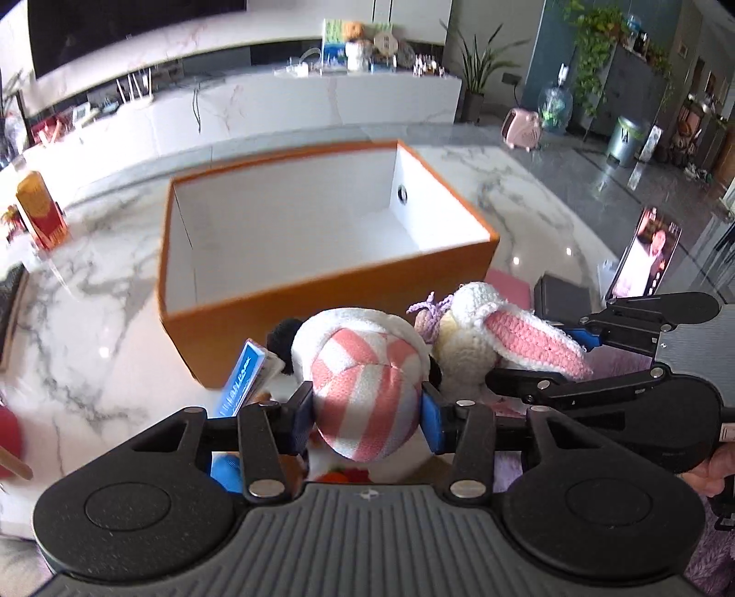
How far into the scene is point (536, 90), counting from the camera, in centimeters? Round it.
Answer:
about 202 centimeters
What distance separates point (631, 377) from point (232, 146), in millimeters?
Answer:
about 1776 millimeters
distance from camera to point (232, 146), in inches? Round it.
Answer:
about 58 inches
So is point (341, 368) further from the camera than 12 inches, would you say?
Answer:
no
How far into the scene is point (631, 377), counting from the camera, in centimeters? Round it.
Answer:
about 13 centimeters
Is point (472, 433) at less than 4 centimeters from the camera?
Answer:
no
